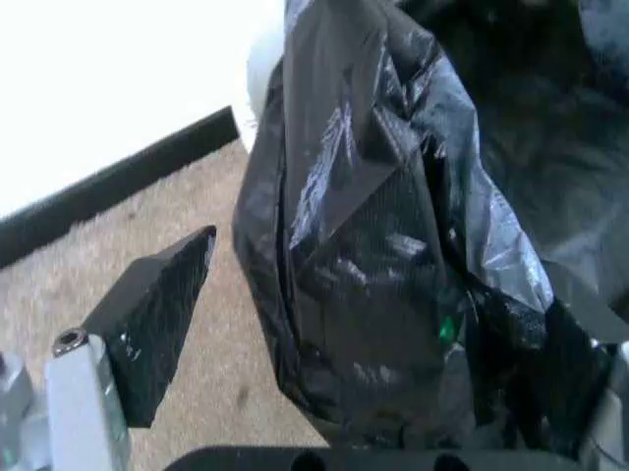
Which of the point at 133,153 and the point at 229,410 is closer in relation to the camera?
the point at 229,410

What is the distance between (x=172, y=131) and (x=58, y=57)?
0.154 metres

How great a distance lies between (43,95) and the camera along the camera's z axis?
14.39 inches

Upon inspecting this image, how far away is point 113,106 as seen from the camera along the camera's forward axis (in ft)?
1.368

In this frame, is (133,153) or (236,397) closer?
(236,397)

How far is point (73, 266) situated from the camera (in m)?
0.434

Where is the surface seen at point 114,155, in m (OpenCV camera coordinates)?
(-0.286, -0.088, 0.451)

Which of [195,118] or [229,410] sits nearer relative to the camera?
[229,410]

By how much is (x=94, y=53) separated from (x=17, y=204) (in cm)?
18.3

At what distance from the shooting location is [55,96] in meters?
0.373

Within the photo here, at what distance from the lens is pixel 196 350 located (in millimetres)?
390

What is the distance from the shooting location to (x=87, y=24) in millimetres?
357

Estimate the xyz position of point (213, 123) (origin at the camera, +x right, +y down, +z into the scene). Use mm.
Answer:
(-165, -141, 522)

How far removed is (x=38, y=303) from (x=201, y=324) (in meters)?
0.214

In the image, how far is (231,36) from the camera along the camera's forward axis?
0.469m

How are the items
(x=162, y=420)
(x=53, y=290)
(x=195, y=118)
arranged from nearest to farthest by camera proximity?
(x=162, y=420), (x=53, y=290), (x=195, y=118)

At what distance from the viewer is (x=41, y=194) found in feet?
1.371

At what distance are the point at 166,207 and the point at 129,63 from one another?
159 mm

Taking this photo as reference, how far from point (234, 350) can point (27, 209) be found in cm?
31.2

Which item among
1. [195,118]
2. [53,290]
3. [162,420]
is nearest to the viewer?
[162,420]

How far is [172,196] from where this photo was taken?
0.499m

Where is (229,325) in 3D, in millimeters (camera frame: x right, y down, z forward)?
(-109, 85, 409)
